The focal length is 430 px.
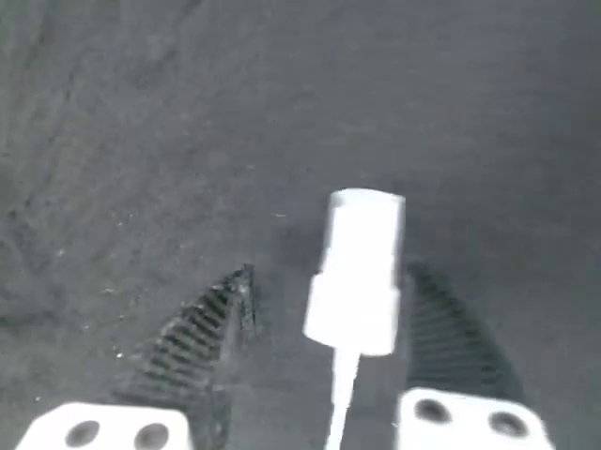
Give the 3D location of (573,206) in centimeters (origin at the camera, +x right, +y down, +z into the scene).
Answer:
(8.5, -0.4, 13.0)

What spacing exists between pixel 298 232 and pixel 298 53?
0.05m

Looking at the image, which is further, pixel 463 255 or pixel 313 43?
pixel 463 255

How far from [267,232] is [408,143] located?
0.165 ft

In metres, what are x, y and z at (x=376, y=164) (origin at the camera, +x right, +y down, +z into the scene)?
(0.024, -0.017, 0.126)

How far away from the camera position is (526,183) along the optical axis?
0.419 feet

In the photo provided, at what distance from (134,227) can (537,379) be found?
14.9cm

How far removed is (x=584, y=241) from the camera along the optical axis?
13.4 cm

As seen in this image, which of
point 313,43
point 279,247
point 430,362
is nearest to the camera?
point 430,362

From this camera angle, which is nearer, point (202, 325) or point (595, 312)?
point (202, 325)

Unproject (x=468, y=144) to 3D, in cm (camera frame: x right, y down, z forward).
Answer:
(5.0, -2.2, 12.4)

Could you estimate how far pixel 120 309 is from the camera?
0.14 m

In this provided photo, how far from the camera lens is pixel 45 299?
0.472ft

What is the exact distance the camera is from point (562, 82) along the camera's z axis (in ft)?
0.39

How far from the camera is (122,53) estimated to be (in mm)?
117

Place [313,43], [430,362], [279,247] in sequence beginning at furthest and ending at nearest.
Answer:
[279,247] > [313,43] > [430,362]

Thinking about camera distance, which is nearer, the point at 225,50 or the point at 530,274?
the point at 225,50

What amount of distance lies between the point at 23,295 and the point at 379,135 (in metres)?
0.13

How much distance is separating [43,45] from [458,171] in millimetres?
122

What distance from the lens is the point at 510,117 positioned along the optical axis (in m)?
0.12

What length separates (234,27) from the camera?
0.11 meters

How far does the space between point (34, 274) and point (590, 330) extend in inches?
7.39

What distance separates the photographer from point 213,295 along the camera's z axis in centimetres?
11.2
